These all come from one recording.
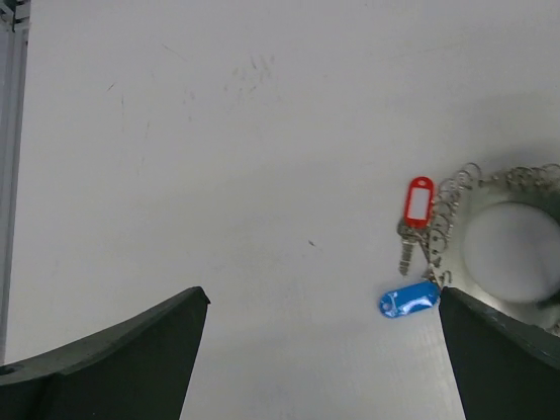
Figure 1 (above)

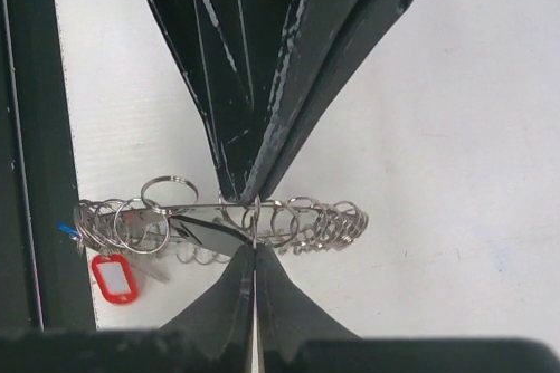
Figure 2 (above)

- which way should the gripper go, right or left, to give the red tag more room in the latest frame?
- Right
